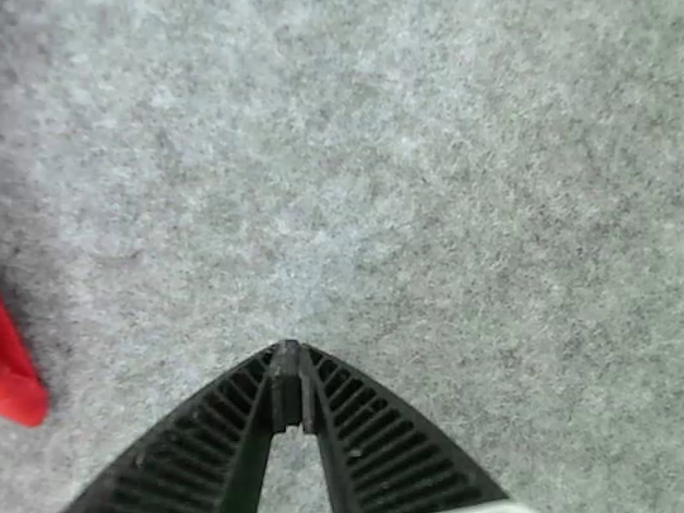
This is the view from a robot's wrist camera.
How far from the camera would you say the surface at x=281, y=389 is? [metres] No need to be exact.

I'd estimate 0.11 m.

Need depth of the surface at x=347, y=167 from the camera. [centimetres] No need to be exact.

About 13 cm.

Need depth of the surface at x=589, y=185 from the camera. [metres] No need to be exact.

It's roughly 0.14 m from the lens.

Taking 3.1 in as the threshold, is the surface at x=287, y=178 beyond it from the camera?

Yes

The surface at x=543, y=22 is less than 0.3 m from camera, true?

Yes

